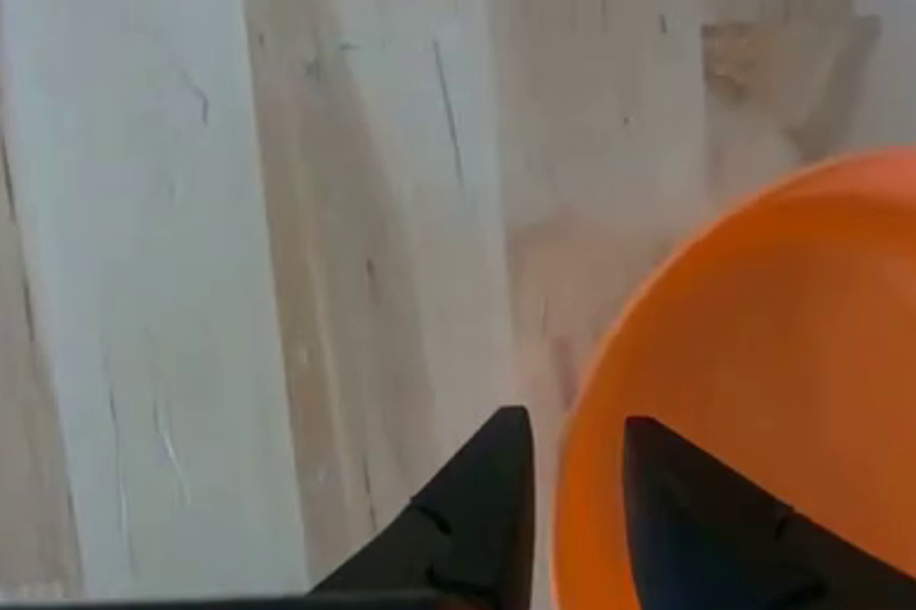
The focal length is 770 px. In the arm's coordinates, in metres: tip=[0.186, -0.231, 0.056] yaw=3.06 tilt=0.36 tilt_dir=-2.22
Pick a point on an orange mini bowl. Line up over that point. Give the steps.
Orange mini bowl: pixel (888, 401)
Where the gripper would land: (516, 392)
Offset right in the picture ≈ 0.077 m
Offset up in the picture ≈ -0.002 m
Picture right, in the arm's axes = (cos(yaw), sin(yaw)) = (cos(3.06), sin(3.06)) = (-0.997, 0.082)
Picture up, in the arm's axes = (-sin(yaw), cos(yaw)) = (-0.082, -0.997)
Move = offset right * picture right + offset up * picture up = 0.077 * (-0.997, 0.082) + (-0.002) * (-0.082, -0.997) = (-0.077, 0.008) m
Target = tip + move = (0.186, -0.231) + (-0.077, 0.008) = (0.109, -0.223) m
Length of the move = sqrt((-0.077)^2 + 0.008^2) = 0.077 m
Lined up before the move (within 0.02 m)? 0.077 >= 0.02, so no
